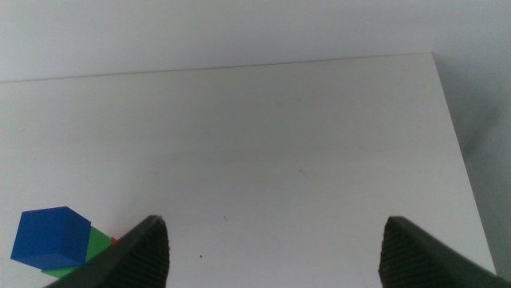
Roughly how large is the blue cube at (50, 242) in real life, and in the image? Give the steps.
Real span ~ 6.6 cm
Endpoints: (46, 268), (56, 207)
Span in pixels = sqrt((56 - 46)**2 + (268 - 207)**2) = 62 px
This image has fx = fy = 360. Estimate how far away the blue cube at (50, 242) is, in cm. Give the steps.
Distance = focal length * real span / span in pixels = 360 * 6.6 / 62 = 38.3 cm
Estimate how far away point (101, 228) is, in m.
0.529
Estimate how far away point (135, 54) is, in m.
0.667
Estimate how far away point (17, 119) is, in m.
0.663
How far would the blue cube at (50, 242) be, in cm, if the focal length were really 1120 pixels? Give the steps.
Distance = focal length * real span / span in pixels = 1120 * 6.6 / 62 = 119.2 cm
